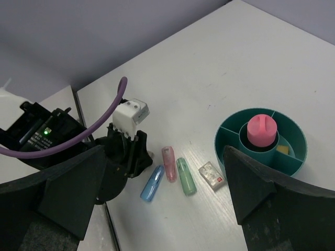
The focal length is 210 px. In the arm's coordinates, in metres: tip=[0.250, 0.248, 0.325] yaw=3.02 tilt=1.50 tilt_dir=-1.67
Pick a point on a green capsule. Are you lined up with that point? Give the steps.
Green capsule: pixel (185, 176)
Going straight down, the gripper lands at: (213, 224)
Offset right in the picture ~ -0.048 m
Offset up in the picture ~ 0.095 m
Picture right, in the arm's axes = (cos(yaw), sin(yaw)) = (cos(3.02), sin(3.02)) = (-0.993, 0.121)
Picture up, in the arm's axes = (-sin(yaw), cos(yaw)) = (-0.121, -0.993)
Move = offset right * picture right + offset up * picture up = -0.048 * (-0.993, 0.121) + 0.095 * (-0.121, -0.993) = (0.036, -0.100) m
Target = tip + move = (0.250, 0.248) + (0.036, -0.100) = (0.286, 0.148) m
Distance to move = sqrt(0.036**2 + (-0.100)**2) = 0.106 m
Lined up (within 0.02 m)? 0.106 >= 0.02, so no
